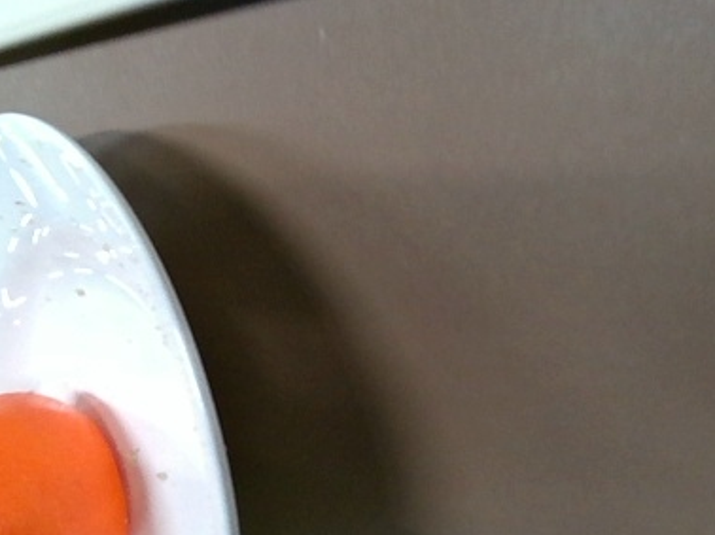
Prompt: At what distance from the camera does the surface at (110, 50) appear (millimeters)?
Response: 214 millimeters

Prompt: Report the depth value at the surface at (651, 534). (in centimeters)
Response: 13.5 centimeters

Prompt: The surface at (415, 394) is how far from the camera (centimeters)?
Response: 16.5 centimeters

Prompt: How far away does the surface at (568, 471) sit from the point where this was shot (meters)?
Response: 0.144 meters

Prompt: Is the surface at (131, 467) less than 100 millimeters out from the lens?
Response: no

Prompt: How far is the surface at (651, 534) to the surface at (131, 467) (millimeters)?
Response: 150 millimeters

